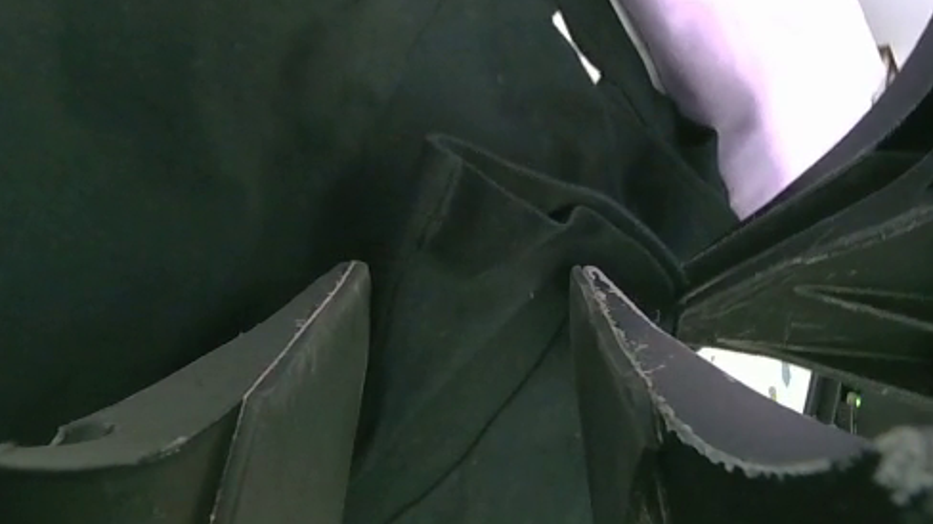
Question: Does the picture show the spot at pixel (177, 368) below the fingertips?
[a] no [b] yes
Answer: [b]

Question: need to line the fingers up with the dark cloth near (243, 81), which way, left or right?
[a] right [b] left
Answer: [b]

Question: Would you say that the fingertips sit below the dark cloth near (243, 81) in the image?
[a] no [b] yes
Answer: [b]

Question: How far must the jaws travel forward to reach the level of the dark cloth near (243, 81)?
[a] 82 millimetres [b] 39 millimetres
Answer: [b]

